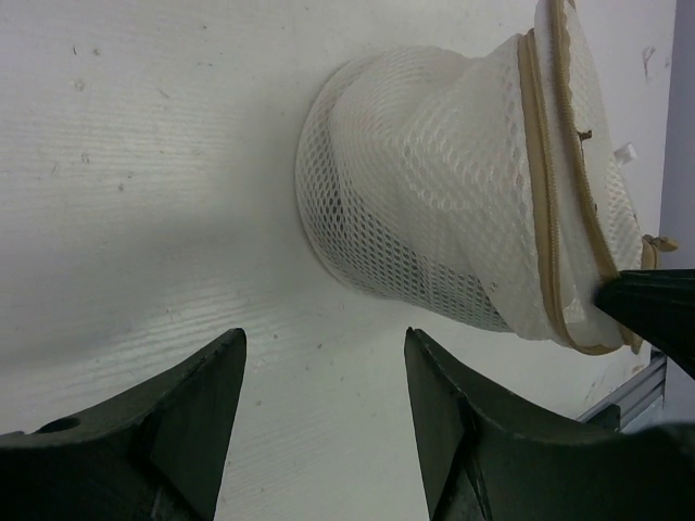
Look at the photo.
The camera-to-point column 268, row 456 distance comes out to 10.0 inches.
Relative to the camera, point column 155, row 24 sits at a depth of 7.6 inches.
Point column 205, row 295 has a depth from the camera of 8.7 inches.
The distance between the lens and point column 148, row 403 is 3.3 inches.
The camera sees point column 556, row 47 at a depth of 5.4 inches.
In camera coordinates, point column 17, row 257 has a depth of 6.7 inches.
